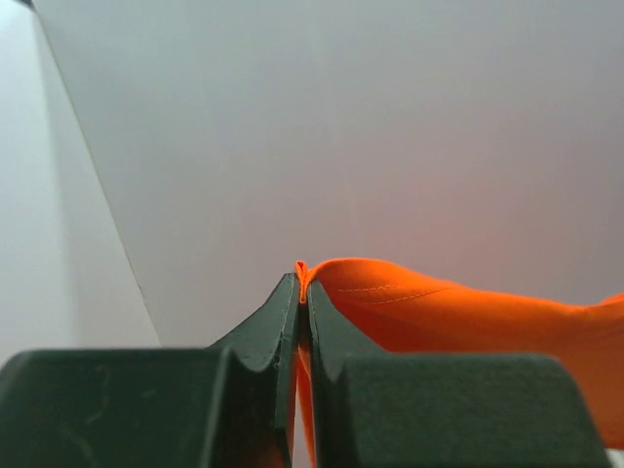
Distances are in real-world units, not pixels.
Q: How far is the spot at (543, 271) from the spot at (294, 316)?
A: Between the spot at (543, 271) and the spot at (294, 316), the distance is 28.1 inches.
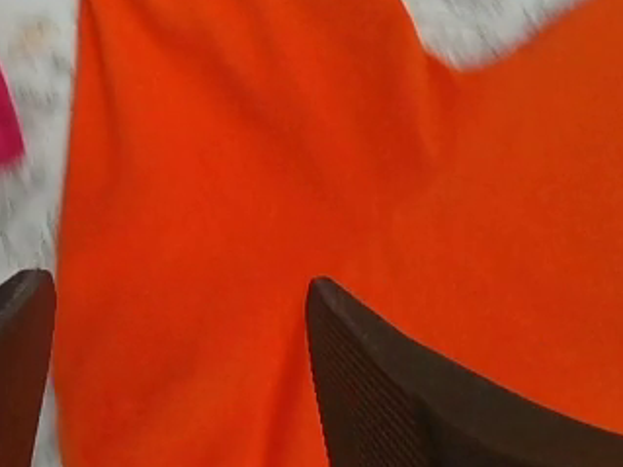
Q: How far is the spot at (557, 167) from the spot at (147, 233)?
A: Between the spot at (557, 167) and the spot at (147, 233), the distance is 6.3 inches.
